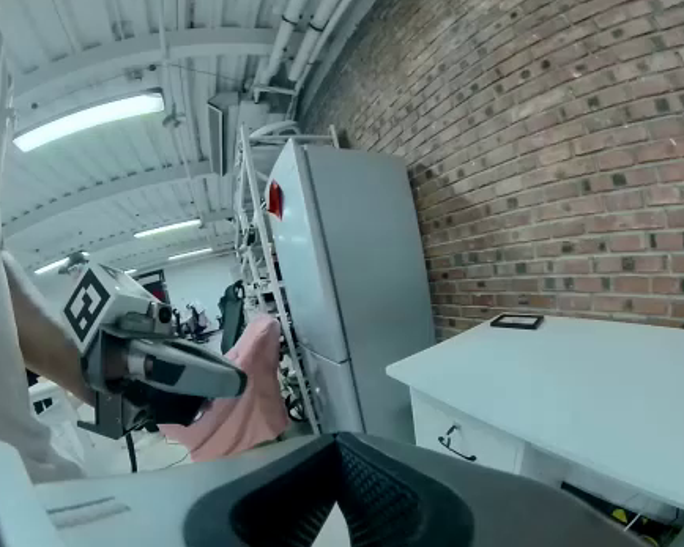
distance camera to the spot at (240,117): 2.048m
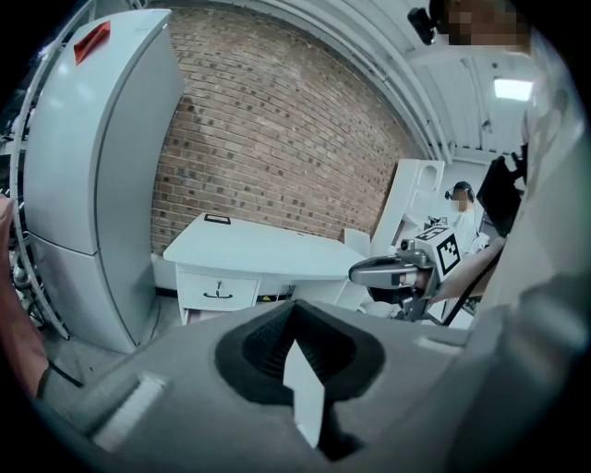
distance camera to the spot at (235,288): 0.519m
